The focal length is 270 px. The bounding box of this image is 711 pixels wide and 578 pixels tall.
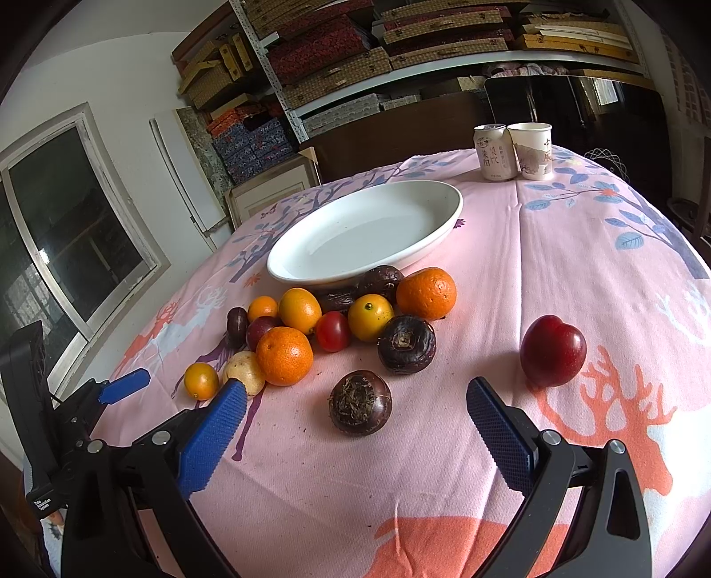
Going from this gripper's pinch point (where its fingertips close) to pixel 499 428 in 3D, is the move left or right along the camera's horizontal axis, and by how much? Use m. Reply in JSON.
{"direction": "right", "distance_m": 0.047}

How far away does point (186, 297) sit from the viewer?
0.454 metres

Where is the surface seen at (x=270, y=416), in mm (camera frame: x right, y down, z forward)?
(-67, 88, 191)

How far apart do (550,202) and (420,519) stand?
34.7 cm

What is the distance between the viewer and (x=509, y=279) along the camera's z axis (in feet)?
0.670

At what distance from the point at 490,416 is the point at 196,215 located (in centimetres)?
166.8

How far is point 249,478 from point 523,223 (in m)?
0.346

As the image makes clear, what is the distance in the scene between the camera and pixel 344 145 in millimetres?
1143

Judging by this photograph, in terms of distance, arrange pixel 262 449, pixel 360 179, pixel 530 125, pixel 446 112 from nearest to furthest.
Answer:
pixel 262 449 < pixel 530 125 < pixel 360 179 < pixel 446 112

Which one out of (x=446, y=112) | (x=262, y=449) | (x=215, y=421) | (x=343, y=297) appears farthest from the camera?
(x=446, y=112)

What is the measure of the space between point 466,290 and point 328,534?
20.5 cm

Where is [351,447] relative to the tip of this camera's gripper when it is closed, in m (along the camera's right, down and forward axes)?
(-0.005, 0.051, 0.020)

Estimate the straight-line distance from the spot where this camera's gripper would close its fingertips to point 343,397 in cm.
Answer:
3.5

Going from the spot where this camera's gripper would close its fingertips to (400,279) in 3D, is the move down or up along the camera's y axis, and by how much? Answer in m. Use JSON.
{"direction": "up", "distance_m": 0.055}

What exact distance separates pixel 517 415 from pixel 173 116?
1858mm

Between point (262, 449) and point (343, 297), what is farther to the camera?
point (343, 297)

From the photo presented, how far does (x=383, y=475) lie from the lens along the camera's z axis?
127 millimetres

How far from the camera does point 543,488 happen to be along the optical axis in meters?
0.043

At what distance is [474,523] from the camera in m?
0.088

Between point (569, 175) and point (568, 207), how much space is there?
0.116 metres

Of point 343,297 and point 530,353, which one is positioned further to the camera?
point 343,297

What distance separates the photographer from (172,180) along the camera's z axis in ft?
3.774

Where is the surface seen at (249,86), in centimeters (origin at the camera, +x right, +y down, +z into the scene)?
(-65.5, -130.7, 117.3)

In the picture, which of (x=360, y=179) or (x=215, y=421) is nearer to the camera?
(x=215, y=421)

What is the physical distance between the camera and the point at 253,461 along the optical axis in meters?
0.160

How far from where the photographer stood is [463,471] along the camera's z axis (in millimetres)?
113

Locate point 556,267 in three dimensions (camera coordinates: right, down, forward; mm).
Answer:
(169, -30, 187)
